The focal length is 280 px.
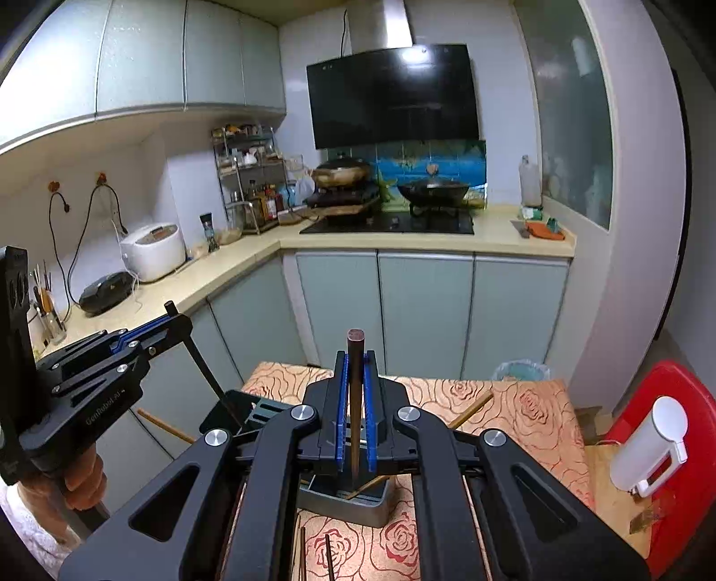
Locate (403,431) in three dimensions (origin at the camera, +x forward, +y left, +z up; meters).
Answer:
(0.072, -0.014, -0.040)

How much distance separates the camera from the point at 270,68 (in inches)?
44.89

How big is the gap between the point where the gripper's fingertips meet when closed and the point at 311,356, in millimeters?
1375

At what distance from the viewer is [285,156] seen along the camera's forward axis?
1.516 metres

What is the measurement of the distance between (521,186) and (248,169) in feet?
4.658

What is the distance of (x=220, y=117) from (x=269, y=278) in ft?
2.848

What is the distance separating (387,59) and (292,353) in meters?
1.555

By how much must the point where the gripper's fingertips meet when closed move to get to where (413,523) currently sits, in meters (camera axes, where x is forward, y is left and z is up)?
(0.130, -0.074, -0.263)

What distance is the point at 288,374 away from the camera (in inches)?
21.92

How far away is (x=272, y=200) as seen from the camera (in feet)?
4.617

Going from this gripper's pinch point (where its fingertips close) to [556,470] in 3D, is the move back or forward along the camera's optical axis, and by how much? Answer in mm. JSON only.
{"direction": "forward", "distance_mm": 135}

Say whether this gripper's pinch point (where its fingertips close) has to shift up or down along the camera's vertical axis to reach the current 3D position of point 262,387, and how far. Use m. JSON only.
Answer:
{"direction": "down", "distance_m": 0.159}

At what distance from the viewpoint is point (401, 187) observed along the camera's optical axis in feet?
3.578

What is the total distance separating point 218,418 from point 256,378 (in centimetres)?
28.1

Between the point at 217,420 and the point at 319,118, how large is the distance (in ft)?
4.739

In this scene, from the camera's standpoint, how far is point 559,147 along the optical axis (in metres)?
0.784

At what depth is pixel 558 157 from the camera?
0.821 meters

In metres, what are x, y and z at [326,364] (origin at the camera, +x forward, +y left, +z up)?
(1.435, 0.154, -0.377)

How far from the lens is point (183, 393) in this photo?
27.98 inches

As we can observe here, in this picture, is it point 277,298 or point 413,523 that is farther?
point 277,298

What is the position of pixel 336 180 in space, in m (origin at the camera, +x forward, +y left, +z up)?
(1.133, 0.083, 0.494)

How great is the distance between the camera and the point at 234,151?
1.126m

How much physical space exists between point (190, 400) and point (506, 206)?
1644 millimetres

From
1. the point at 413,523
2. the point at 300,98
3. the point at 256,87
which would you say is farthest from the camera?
the point at 300,98

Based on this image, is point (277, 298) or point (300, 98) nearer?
point (277, 298)

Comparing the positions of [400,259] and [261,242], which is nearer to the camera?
[400,259]

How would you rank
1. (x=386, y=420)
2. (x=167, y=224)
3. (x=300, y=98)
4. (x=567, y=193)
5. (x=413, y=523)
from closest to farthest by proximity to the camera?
(x=386, y=420) < (x=413, y=523) < (x=567, y=193) < (x=167, y=224) < (x=300, y=98)
